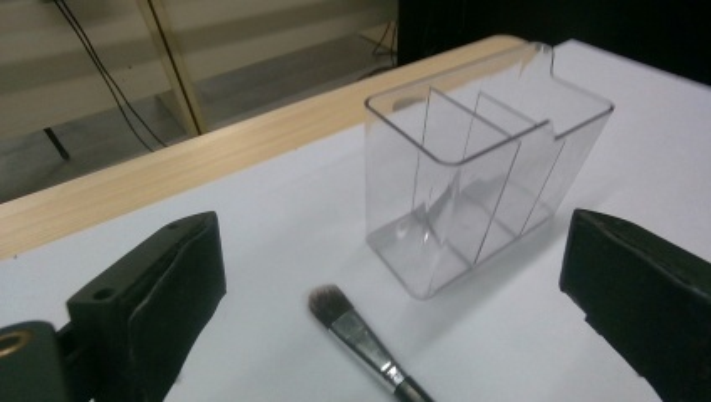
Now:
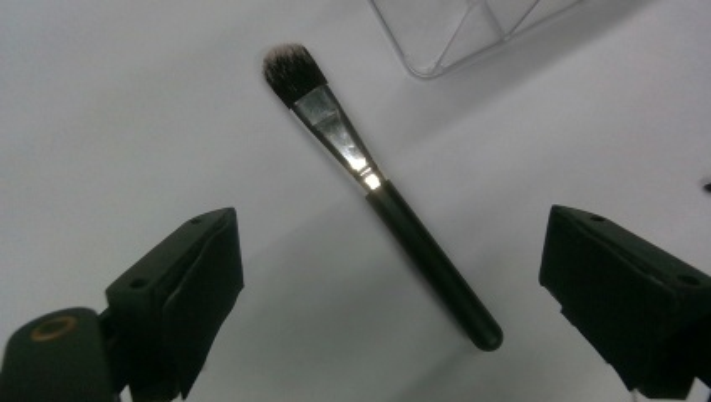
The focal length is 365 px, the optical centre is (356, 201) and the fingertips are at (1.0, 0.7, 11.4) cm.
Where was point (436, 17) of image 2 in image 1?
[422, 258]
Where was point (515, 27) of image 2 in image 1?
[476, 258]
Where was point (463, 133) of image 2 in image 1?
[461, 334]
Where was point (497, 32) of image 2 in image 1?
[465, 263]
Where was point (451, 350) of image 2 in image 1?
out of view
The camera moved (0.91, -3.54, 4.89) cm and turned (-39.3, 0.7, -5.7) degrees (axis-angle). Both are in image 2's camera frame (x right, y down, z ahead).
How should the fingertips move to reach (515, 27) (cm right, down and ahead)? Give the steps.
Match in image 1: (476, 258)
Lens distortion: small, but the shift is too small to rely on once the turn is undone
Depth ≈ 14.7 cm
Right of the camera = (x - centre x) * depth / focal length = (515 - 356) * 14.7 / 365 = 6.4 cm
Down from the camera = (y - centre y) * depth / focal length = (27 - 201) * 14.7 / 365 = -7.0 cm
Offset = (right, down, depth) - fingertips = (6.4, -7.0, 14.7) - (1.0, 0.7, 11.4) = (5.4, -7.7, 3.3) cm
Between the fingers? no
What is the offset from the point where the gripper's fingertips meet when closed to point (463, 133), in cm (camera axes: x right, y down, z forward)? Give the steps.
Match in image 1: (461, 334)
Lens distortion: small
With the camera's turn undone = (461, 334) rotated by (39.3, -0.7, 5.7) degrees = (454, 83)
Disparity in y = 83 - 133 = -50 px
Pixels from centre = 83 - 201 = -118 px
Depth = (focal length * move down - pixels from centre * move ahead) / disparity = (365 * (-3.54) - (-118) * 4.89) / (-50) = (-1292.1 - (-577.02)) / (-50) = -715.08 / (-50) = 14.3 cm
Right of the camera = (x - centre x) * depth / focal length = (463 - 356) * 14.3 / 365 = 4.2 cm
Down from the camera = (y - centre y) * depth / focal length = (133 - 201) * 14.3 / 365 = -2.7 cm
Offset = (right, down, depth) - fingertips = (4.2, -2.7, 14.3) - (1.0, 0.7, 11.4) = (3.2, -3.4, 2.9) cm
Between the fingers? no
